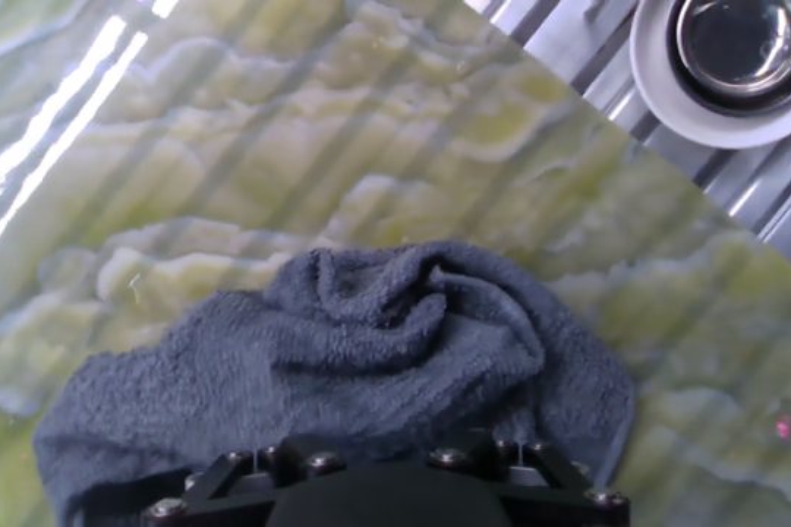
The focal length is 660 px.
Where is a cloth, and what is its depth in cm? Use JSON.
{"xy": [402, 344], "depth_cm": 27.0}
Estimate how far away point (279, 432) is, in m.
0.25
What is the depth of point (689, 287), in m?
0.34
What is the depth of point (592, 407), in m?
0.32
